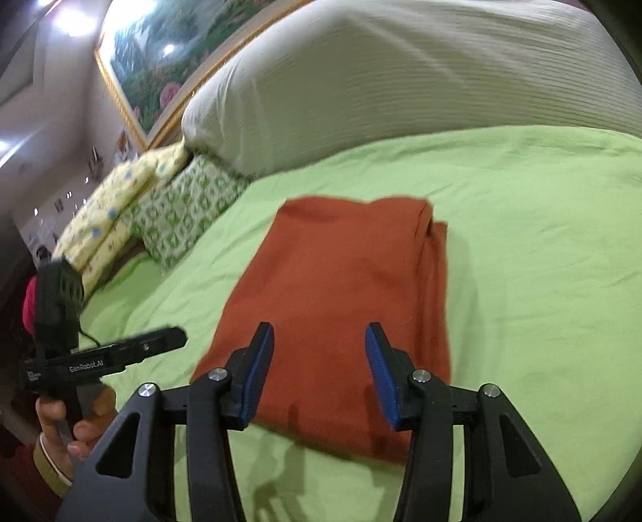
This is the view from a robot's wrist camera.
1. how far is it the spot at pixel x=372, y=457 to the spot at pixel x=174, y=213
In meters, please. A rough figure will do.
Looks like 0.70 meters.
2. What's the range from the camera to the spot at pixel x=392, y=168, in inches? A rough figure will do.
Roughly 16 inches.
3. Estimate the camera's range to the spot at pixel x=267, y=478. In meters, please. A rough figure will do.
Roughly 0.15 meters from the viewpoint.
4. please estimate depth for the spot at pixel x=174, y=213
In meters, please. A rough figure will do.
Close to 0.60 meters.
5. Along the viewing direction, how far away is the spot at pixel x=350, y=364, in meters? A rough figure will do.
The camera is 0.17 meters from the spot at pixel x=350, y=364.
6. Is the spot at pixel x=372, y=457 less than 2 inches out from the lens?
no
